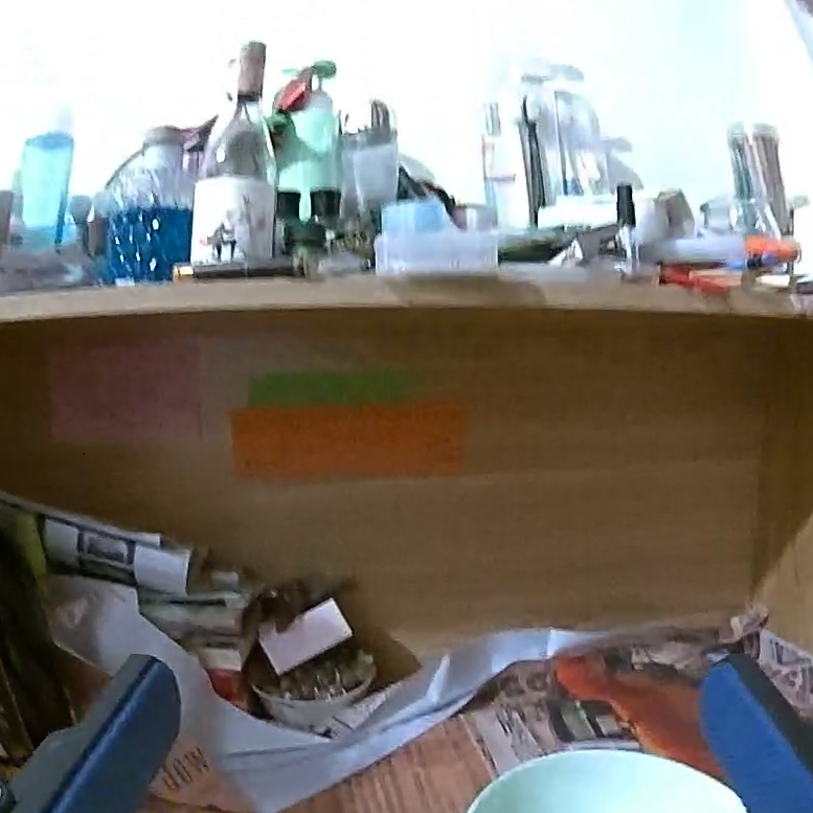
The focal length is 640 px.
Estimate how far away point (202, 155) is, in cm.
34.2
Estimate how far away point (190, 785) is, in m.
0.365
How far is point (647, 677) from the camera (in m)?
0.570
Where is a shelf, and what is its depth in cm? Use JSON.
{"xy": [390, 302], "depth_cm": 31.9}
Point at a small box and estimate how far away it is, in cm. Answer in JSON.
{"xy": [274, 649], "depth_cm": 47.7}
